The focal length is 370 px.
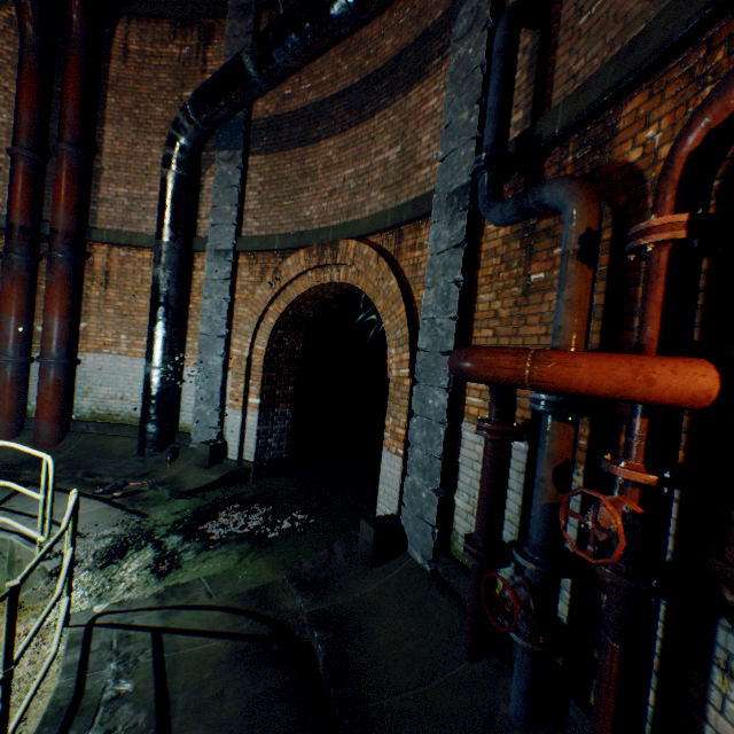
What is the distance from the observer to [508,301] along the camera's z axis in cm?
351

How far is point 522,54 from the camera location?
3.63 metres

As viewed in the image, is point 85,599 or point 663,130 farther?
point 85,599

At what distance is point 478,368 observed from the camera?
6.58 ft

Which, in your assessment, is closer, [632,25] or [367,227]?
[632,25]

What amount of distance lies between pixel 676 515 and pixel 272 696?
10.3ft

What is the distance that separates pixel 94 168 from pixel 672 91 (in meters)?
10.2

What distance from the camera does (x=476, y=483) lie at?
373 cm

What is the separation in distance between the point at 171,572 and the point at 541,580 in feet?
14.8

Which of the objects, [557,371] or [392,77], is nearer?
[557,371]

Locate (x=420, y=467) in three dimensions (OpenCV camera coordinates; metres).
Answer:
(0.63, 1.18, 4.30)

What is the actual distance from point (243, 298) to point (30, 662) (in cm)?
640

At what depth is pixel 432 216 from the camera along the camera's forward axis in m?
4.47

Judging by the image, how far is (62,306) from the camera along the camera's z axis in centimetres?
750

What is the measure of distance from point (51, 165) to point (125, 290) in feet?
9.87

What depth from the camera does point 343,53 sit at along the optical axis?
6.54 metres

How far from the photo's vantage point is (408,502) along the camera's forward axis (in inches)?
175

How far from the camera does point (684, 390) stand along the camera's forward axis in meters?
1.45

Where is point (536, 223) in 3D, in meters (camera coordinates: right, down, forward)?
(1.50, -1.28, 3.26)

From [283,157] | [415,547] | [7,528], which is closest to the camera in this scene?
[415,547]

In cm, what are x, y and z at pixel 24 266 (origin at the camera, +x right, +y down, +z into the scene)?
(-693, -203, 743)

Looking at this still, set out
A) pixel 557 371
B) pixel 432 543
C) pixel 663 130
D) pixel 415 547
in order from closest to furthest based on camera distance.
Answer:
pixel 557 371 → pixel 663 130 → pixel 432 543 → pixel 415 547

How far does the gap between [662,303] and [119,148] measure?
10399mm
